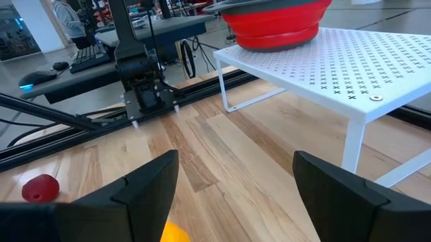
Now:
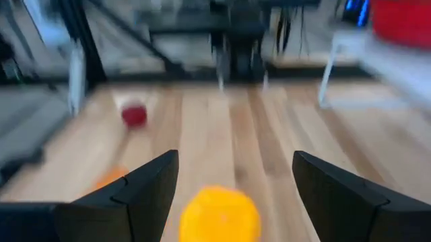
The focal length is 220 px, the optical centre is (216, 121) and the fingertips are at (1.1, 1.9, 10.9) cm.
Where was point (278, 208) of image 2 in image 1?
[214, 219]
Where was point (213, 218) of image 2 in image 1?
out of view
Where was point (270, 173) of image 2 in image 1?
[199, 189]
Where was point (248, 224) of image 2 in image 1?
out of view
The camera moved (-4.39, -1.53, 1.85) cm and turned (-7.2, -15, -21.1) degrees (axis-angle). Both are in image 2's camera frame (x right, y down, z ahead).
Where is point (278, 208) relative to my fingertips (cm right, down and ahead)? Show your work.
Match in image 1: (214, 219)
Lens distortion: small
Without the rotation = (214, 219) rotated by (7.2, 15, 21.1) degrees = (241, 192)
Disparity in x = 241 - 278 = -37 px
Pixels from centre = 241 - 216 = 25 px
Depth = (focal length × move right - pixels from centre × move ahead) / disparity = (220 × (-4.39) - 25 × 1.85) / (-37) = (-965.8 - 46.25) / (-37) = -1012.05 / (-37) = 27.4 cm
Right of the camera = (x - centre x) × depth / focal length = (278 - 216) × 27.4 / 220 = 7.7 cm
Down from the camera = (y - centre y) × depth / focal length = (208 - 121) × 27.4 / 220 = 10.8 cm
From the fingertips = (right, down, depth) - fingertips = (7.7, 10.8, 27.4) - (1.1, 1.9, 10.9) = (6.6, 8.9, 16.5) cm
Would the fingertips close on that exact spot? no
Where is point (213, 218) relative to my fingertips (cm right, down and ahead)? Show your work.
Match in image 1: out of view, so can't triangulate
Depth ≈ 17.6 cm
Right of the camera = (x - centre x) × depth / focal length = (213 - 216) × 17.6 / 220 = -0.2 cm
Down from the camera = (y - centre y) × depth / focal length = (218 - 121) × 17.6 / 220 = 7.8 cm
From the fingertips = (right, down, depth) - fingertips = (-0.2, 7.8, 17.6) - (1.1, 1.9, 10.9) = (-1.3, 5.9, 6.7) cm
Would the fingertips close on that exact spot? no
